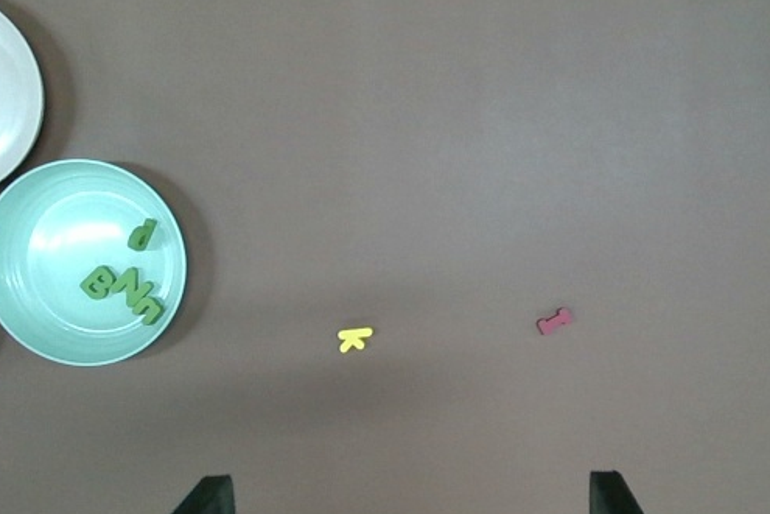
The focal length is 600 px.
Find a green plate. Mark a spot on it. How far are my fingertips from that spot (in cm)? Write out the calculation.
Where the fingertips would meet: at (413, 482), depth ~ 16.4 cm
Green plate: at (64, 221), depth ~ 58.7 cm
Ahead = object depth - fingertip depth = 58.7 - 16.4 = 42.3 cm
Right of the fingertips ~ -37.1 cm
Down from the fingertips ~ -10.0 cm
Straight-line distance = sqrt(ahead**2 + right**2 + down**2) = sqrt(42.3**2 + (-37.1)**2 + (-10.0)**2) = 57.1 cm
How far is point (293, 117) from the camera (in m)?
0.588
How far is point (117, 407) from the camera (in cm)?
60.9
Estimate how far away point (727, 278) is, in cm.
60.5
